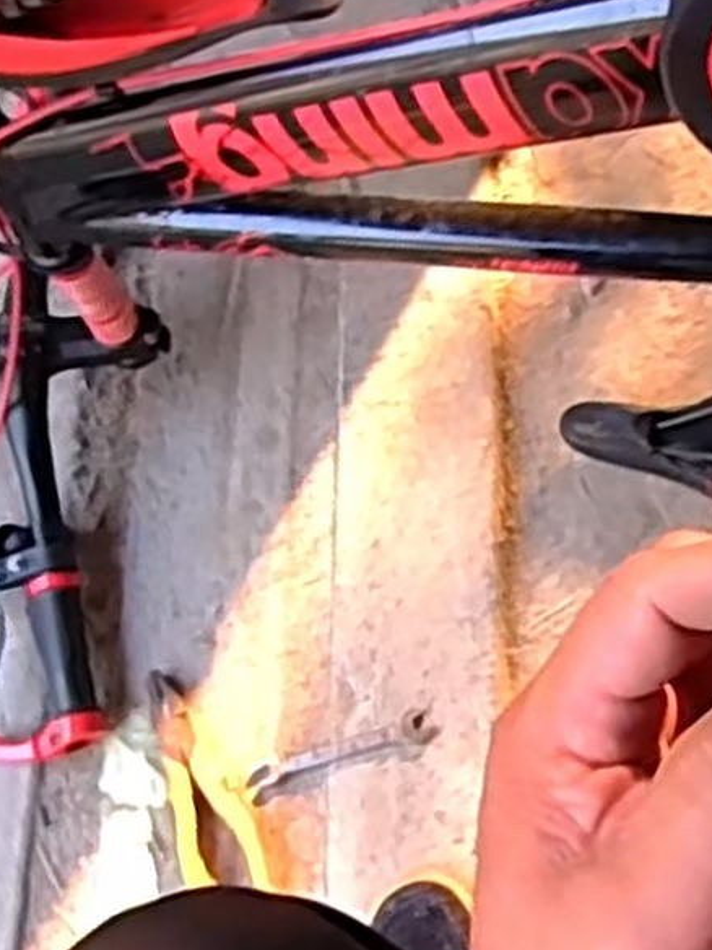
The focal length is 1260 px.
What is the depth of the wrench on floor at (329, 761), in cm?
83.3
